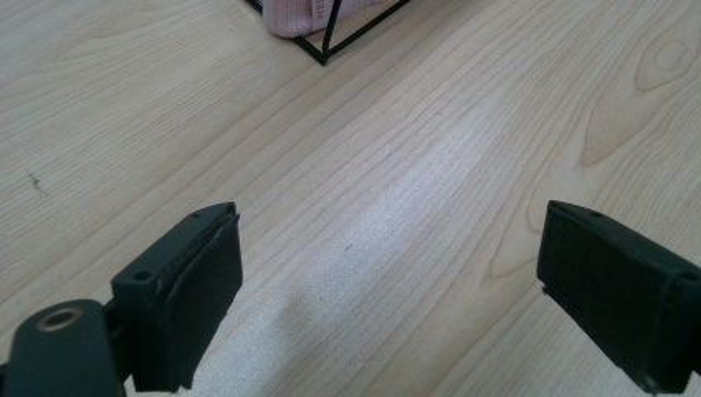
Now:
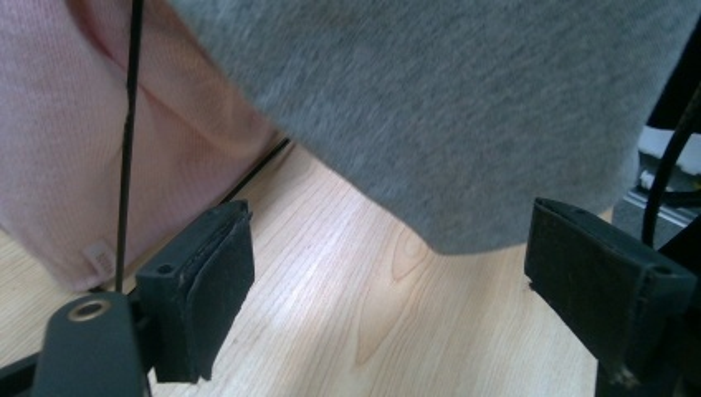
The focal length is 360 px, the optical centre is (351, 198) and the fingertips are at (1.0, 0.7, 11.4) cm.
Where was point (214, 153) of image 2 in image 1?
out of view
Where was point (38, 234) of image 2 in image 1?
out of view
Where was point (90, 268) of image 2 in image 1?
[307, 5]
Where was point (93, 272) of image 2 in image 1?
[308, 10]
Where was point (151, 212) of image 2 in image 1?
out of view
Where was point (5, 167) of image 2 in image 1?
out of view
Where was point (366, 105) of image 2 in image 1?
out of view
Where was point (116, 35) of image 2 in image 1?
out of view
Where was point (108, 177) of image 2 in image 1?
out of view
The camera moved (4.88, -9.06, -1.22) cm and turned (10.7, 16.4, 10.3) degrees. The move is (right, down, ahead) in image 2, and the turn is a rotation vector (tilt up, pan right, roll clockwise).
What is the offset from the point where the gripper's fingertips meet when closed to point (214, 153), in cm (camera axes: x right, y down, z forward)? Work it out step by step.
In image 1: out of view, so can't triangulate
Estimated depth ≈ 21.2 cm
Right of the camera = (x − centre x) × depth / focal length = (214 − 351) × 21.2 / 360 = -8.1 cm
Down from the camera = (y − centre y) × depth / focal length = (153 − 198) × 21.2 / 360 = -2.6 cm
From the fingertips = (right, down, depth) − fingertips = (-8.1, -2.6, 21.2) − (1.0, 0.7, 11.4) = (-9.1, -3.3, 9.8) cm
Between the fingers? no
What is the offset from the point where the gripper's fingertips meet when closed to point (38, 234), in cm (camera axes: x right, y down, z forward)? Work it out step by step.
In image 1: out of view, so can't triangulate
Estimated depth ≈ 14.7 cm
Right of the camera = (x − centre x) × depth / focal length = (38 − 351) × 14.7 / 360 = -12.8 cm
Down from the camera = (y − centre y) × depth / focal length = (234 − 198) × 14.7 / 360 = 1.5 cm
From the fingertips = (right, down, depth) − fingertips = (-12.8, 1.5, 14.7) − (1.0, 0.7, 11.4) = (-13.8, 0.8, 3.3) cm
Between the fingers? no
